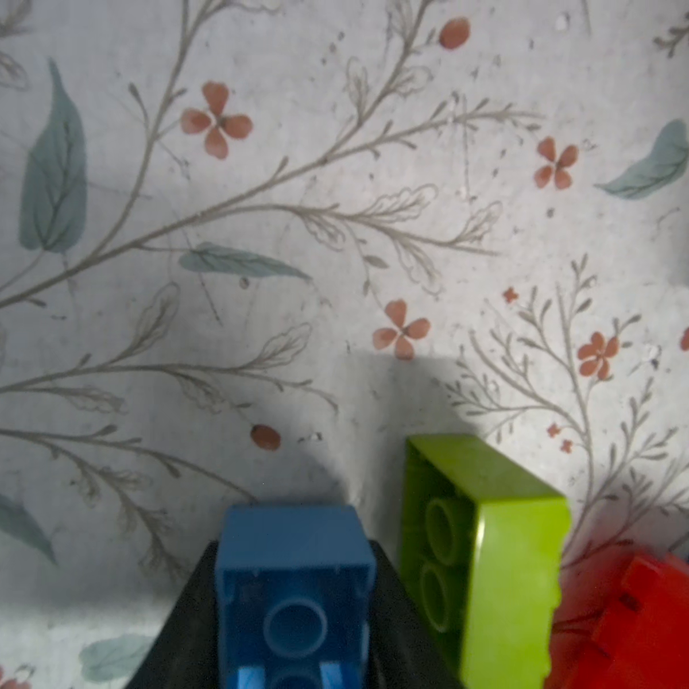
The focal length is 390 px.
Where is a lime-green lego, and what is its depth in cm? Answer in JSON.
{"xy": [483, 518], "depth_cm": 7.1}
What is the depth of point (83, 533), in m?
0.094
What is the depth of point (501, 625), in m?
0.075
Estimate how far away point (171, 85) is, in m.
0.082
